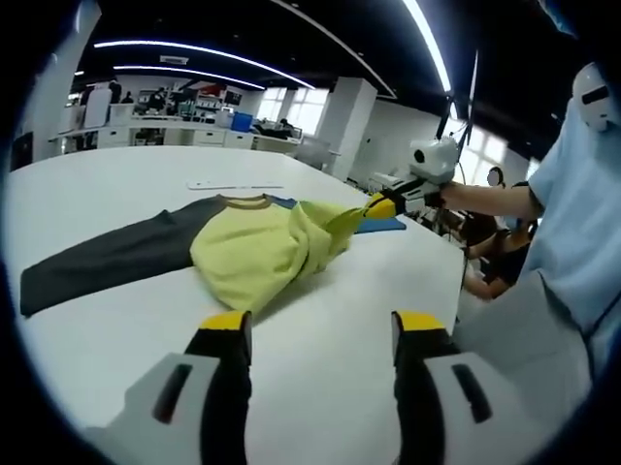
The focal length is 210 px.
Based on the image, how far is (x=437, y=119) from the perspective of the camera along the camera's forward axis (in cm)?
386.2

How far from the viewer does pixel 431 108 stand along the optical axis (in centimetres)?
383.0

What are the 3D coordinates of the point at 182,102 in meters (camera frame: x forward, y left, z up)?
(3.958, 3.813, 3.483)

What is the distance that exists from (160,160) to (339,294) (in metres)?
0.71

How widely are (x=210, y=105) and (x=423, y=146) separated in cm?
673.0

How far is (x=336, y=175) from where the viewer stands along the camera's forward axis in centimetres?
453.4

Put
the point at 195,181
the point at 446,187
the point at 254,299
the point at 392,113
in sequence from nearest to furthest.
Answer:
the point at 254,299
the point at 446,187
the point at 195,181
the point at 392,113

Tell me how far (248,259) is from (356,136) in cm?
469.2

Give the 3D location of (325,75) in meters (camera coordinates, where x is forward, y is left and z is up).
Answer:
(4.168, -0.159, 3.868)

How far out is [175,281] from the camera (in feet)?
0.62

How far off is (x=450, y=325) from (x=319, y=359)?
0.24 metres

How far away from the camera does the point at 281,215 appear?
0.42 metres

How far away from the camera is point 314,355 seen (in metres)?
0.17

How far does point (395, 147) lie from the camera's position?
457.8 cm

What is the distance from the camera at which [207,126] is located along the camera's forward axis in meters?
2.13

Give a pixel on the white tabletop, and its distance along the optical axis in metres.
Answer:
[320, 367], 0.162 metres

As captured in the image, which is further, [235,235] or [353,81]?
[353,81]

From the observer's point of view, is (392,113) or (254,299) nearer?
(254,299)
